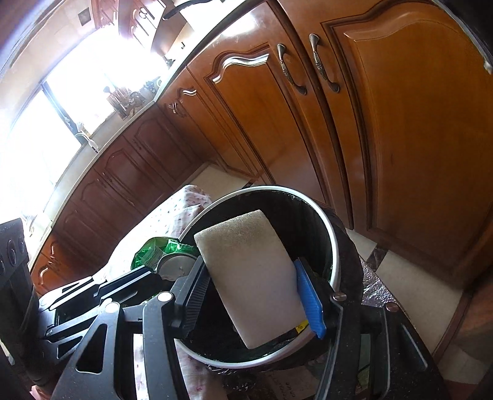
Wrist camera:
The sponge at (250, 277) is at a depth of 10 cm.
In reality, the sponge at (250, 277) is 5 cm wide.
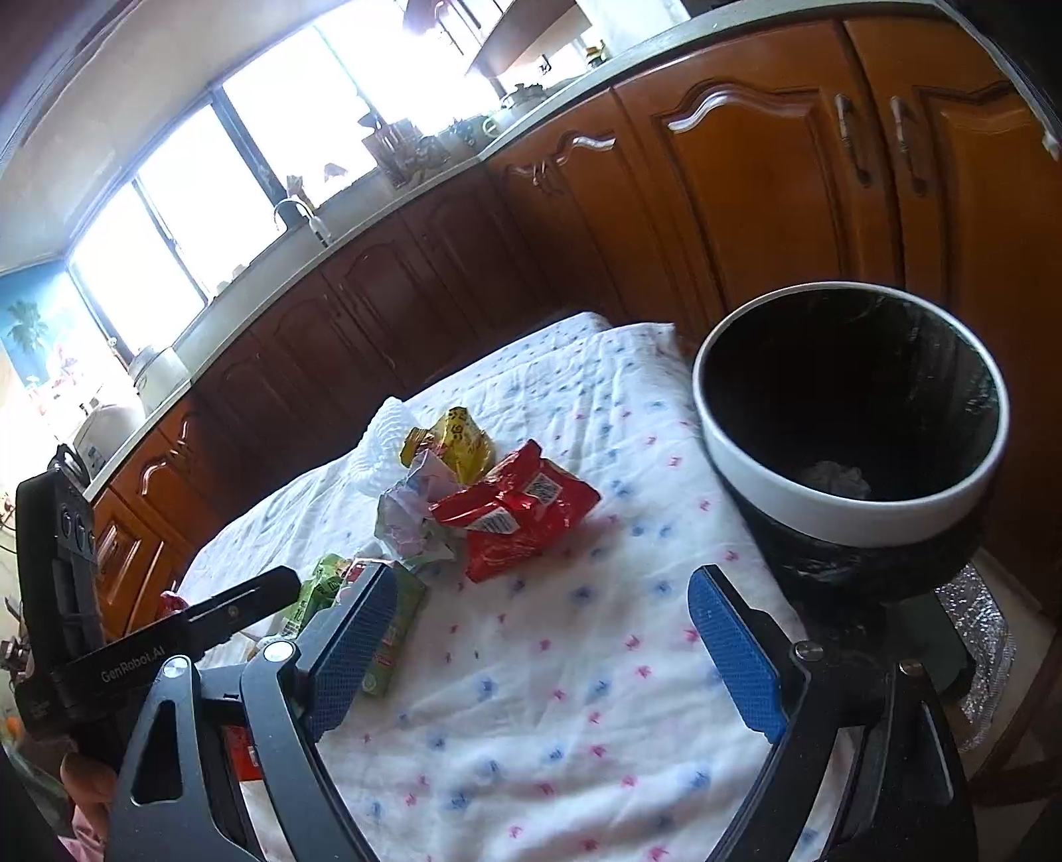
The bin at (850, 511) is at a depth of 12 cm.
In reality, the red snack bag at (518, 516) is 7 cm wide.
